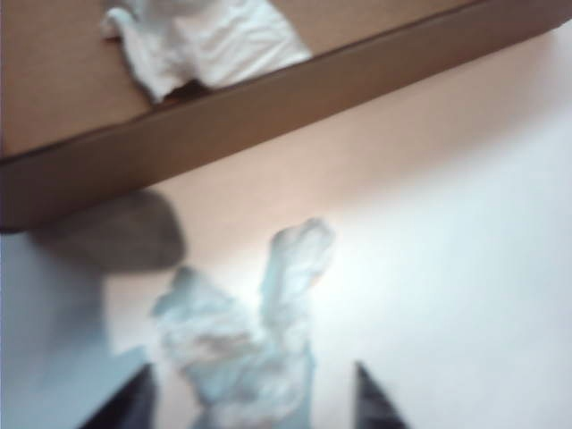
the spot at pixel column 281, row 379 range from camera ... 13 cm.
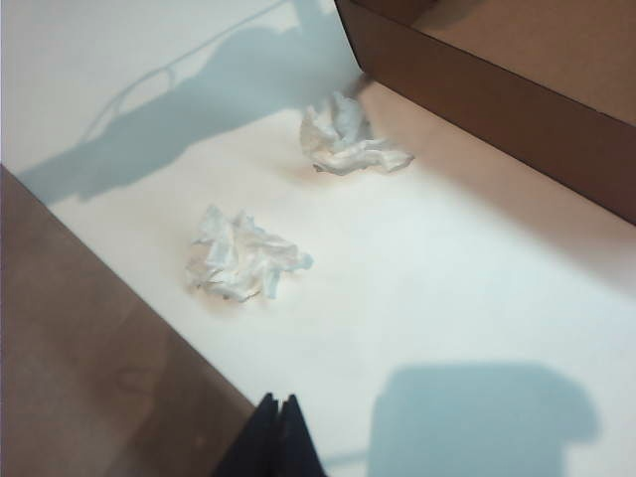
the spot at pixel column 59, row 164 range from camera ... 39 cm.
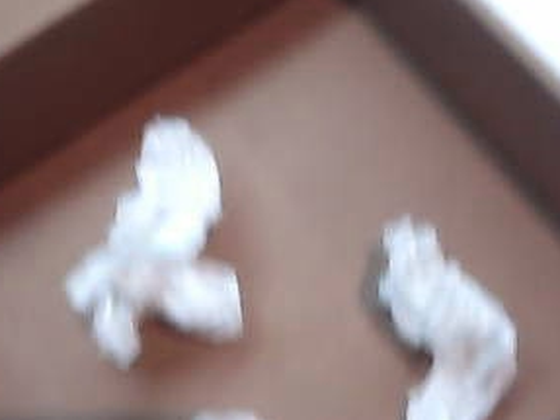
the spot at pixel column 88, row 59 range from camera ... 28 cm.
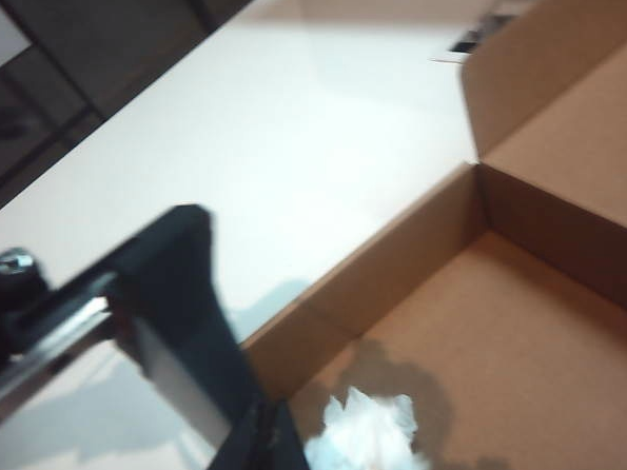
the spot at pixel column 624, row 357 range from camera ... 23 cm.
